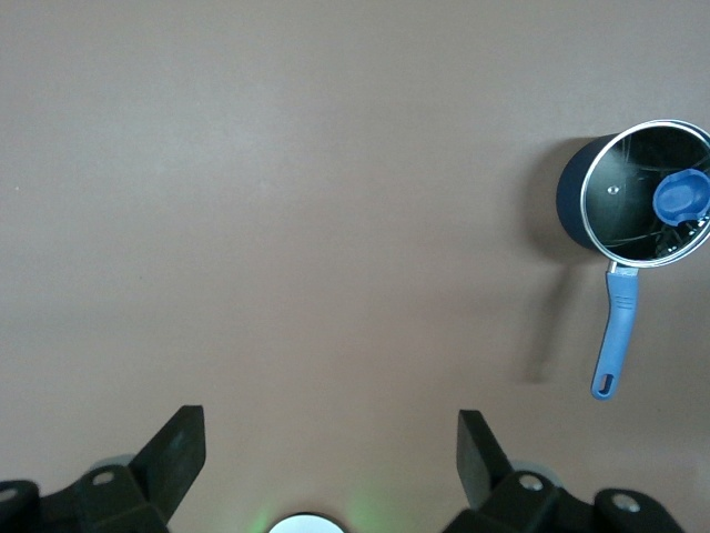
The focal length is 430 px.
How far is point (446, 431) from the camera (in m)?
0.661
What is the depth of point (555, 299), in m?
0.615
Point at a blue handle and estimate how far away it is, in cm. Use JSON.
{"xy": [622, 280], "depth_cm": 52.7}
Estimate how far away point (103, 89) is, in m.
0.569
